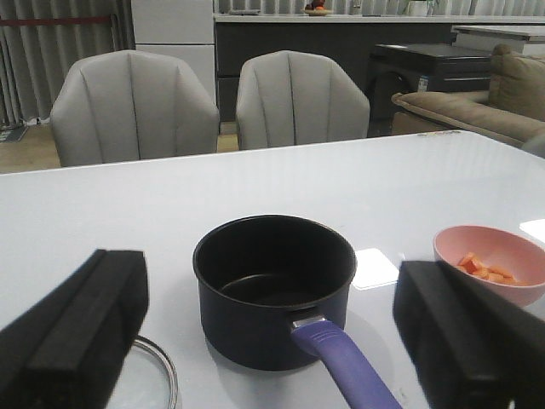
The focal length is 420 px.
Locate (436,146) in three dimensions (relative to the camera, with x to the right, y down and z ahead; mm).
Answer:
(412, -99, 1060)

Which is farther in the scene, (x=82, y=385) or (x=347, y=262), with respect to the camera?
(x=347, y=262)

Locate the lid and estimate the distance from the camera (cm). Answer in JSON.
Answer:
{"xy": [157, 378], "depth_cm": 39.8}

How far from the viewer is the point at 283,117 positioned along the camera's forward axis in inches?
57.28

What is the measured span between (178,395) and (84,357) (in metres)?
0.357

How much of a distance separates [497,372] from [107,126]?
1.347 meters

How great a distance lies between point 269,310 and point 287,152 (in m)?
0.655

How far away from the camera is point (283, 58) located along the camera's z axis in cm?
146.4

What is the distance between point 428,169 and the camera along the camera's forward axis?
91.1cm

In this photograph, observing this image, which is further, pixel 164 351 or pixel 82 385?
pixel 164 351

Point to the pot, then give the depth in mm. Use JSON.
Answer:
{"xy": [274, 285], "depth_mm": 521}

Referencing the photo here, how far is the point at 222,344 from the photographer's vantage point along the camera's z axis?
411 mm

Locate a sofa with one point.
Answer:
[477, 102]

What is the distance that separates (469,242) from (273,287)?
0.269 meters

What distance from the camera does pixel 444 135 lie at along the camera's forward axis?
1147 mm

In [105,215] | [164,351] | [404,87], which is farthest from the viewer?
[404,87]

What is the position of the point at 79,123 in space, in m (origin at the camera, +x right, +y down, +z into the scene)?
(-0.554, -0.178, 1.203)

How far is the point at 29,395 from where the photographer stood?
0.067 m

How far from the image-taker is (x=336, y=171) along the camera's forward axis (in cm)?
88.8

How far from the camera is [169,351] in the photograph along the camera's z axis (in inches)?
16.91
